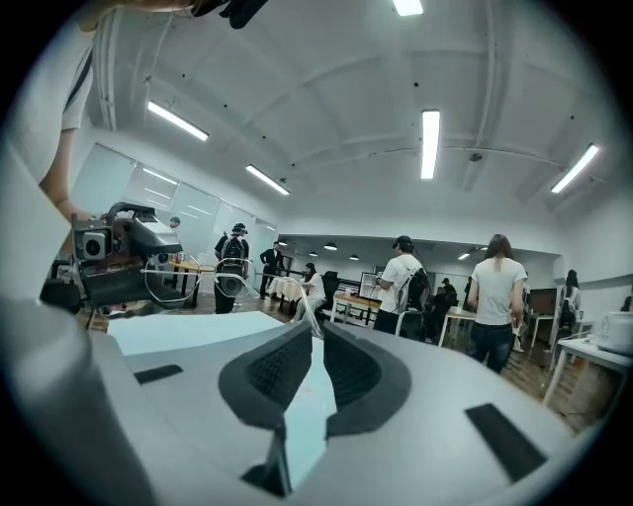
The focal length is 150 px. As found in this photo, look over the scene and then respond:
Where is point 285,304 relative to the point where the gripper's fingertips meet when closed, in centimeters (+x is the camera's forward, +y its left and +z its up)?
(369.7, 79.2, -136.8)

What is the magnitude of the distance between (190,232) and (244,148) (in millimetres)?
2503

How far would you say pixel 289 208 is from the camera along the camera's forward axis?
4967 mm

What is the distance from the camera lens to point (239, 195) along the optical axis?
3.88m

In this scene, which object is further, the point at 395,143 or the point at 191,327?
the point at 395,143

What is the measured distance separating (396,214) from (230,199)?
13.970 feet

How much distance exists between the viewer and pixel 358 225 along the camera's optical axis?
139.17 inches

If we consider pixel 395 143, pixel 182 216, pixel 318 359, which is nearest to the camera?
pixel 318 359

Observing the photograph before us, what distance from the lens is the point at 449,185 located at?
244.5 centimetres

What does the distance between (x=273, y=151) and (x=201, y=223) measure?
2577 millimetres

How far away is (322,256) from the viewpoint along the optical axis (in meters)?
6.00

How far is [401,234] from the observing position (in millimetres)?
2952

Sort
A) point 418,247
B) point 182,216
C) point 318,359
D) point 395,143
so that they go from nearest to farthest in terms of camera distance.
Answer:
point 318,359 < point 395,143 < point 182,216 < point 418,247

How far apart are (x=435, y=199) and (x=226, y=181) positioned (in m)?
5.14

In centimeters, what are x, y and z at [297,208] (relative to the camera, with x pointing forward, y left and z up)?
(475.6, 59.6, 142.2)

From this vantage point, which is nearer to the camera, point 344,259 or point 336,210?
point 336,210

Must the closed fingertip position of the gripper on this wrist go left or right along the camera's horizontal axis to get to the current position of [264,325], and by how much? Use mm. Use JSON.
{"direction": "left", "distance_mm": 256}

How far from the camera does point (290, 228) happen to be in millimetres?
4773

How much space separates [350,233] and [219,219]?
3.48 metres

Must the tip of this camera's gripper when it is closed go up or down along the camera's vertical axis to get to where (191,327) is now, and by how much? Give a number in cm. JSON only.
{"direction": "down", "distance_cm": 27.0}

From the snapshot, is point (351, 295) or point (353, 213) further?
point (353, 213)

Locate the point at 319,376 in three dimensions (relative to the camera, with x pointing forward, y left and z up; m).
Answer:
(0.378, -0.014, -0.380)

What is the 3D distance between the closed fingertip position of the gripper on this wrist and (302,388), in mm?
372

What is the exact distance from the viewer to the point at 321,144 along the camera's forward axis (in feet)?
9.32

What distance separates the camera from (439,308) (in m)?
1.94

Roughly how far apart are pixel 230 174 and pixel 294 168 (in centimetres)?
177.6

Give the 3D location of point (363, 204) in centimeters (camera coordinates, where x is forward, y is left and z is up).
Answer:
(353.9, -119.7, 118.4)
